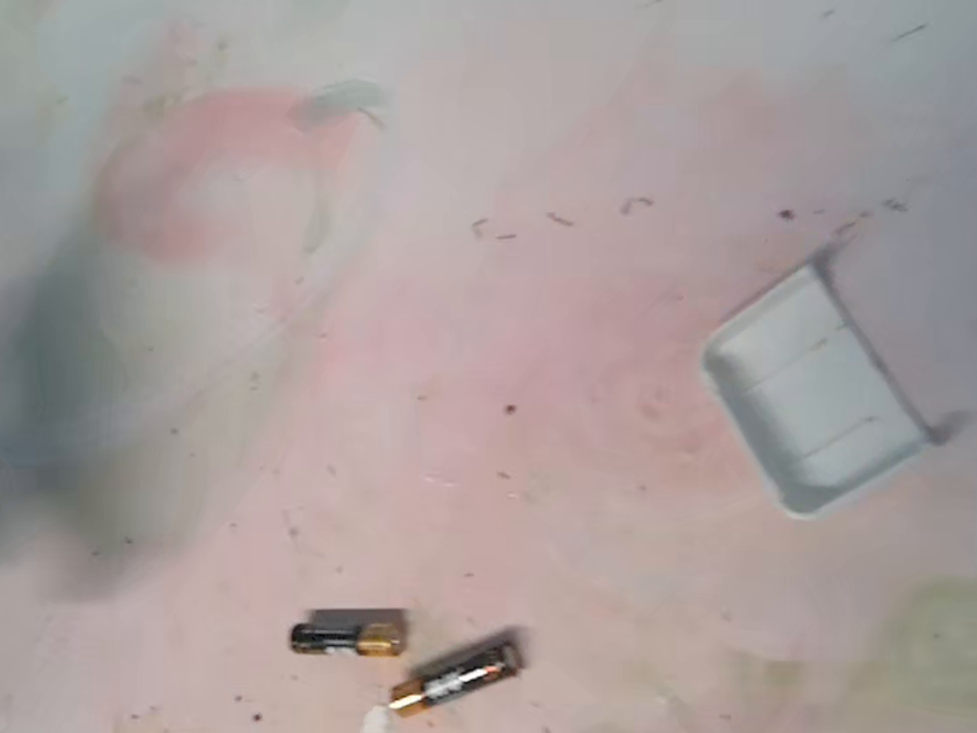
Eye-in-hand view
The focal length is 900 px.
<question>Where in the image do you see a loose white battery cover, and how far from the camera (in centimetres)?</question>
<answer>column 822, row 391, 23.6 centimetres</answer>
